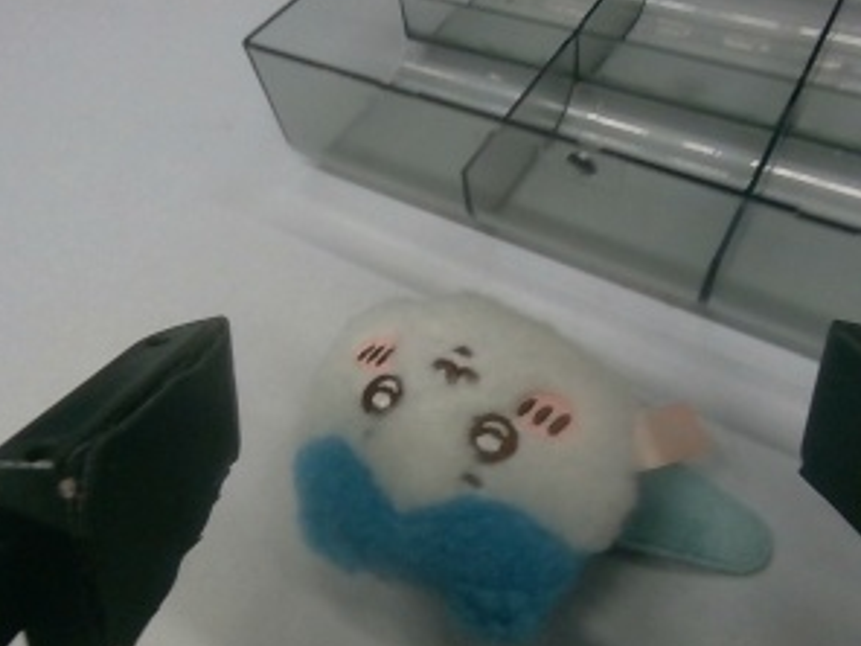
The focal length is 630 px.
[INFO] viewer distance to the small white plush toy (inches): 4
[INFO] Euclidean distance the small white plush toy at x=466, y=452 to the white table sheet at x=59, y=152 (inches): 7
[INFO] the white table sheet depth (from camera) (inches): 8
